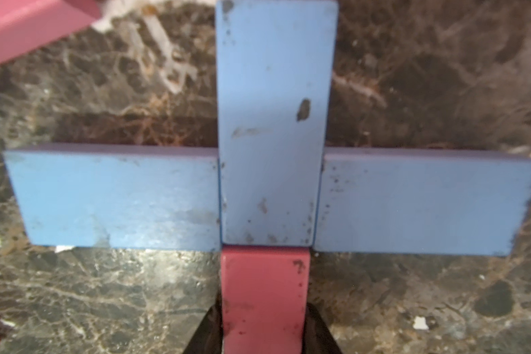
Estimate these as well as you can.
### In a pixel editor, which arrow, right or left, would you hold to drag a marker placed on the blue block located at column 263, row 200 over to the blue bar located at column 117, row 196?
Left

### Looking through the camera, which side of the blue block located at column 263, row 200 does the blue bar sit on, right or left?
Left

